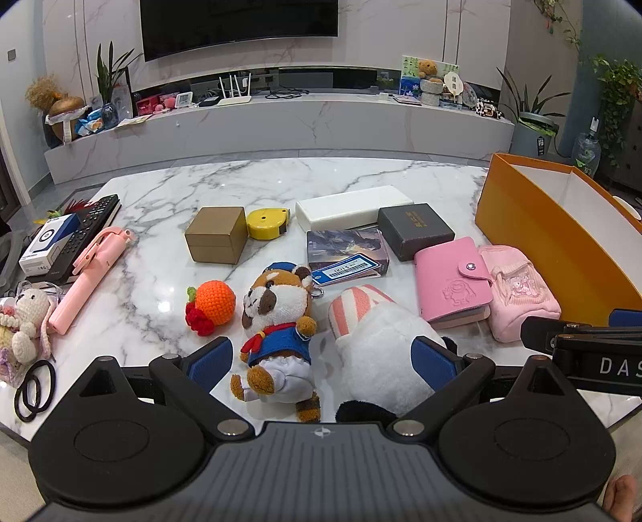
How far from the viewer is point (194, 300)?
0.876ft

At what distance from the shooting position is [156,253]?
14.56 inches

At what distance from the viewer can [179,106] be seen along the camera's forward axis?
1.611 m

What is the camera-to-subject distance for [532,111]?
1469mm

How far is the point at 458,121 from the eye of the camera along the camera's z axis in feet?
5.159

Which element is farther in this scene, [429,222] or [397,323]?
[429,222]

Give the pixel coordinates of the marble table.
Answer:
(281, 181)

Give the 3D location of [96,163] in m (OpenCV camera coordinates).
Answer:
(-1.623, -0.758, 1.608)

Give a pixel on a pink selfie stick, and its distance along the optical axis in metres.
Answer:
(90, 273), 0.306 metres

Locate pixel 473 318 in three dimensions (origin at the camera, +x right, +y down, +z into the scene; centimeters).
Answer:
(15.0, 4.9, 26.7)

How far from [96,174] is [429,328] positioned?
2.370 meters

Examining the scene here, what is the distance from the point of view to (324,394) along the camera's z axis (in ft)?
0.773

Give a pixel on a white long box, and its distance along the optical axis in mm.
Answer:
(353, 207), 390 mm

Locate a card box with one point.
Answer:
[345, 251]

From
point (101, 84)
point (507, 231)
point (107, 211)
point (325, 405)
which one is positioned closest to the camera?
point (325, 405)

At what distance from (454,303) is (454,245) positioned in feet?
0.279

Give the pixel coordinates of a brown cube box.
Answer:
(217,235)

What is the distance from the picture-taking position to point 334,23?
130.8 cm

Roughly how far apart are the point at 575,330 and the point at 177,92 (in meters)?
2.251

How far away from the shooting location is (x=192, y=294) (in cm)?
26.7

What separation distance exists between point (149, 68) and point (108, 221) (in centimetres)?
182.4

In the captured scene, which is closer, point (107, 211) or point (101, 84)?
point (107, 211)

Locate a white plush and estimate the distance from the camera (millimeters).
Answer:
(381, 345), 195 millimeters
